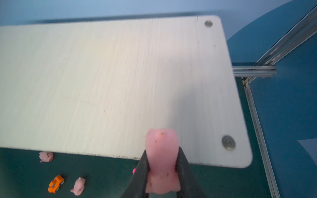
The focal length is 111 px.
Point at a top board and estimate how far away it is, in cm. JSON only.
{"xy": [120, 77], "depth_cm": 15.1}
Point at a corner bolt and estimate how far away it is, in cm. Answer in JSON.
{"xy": [229, 142], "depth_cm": 10.9}
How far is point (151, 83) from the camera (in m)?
0.143
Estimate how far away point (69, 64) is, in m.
0.169
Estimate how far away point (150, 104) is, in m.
0.132
